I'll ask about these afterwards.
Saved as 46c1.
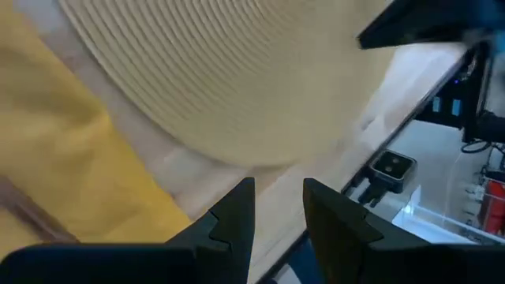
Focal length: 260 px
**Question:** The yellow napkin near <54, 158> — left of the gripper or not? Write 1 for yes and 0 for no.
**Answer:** 1

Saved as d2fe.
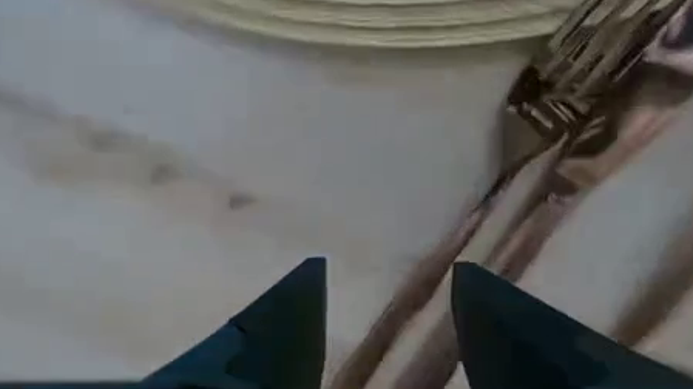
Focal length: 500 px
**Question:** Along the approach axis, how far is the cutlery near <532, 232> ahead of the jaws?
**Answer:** 40mm forward.

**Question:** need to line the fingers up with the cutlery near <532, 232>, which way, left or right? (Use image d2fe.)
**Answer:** Right!

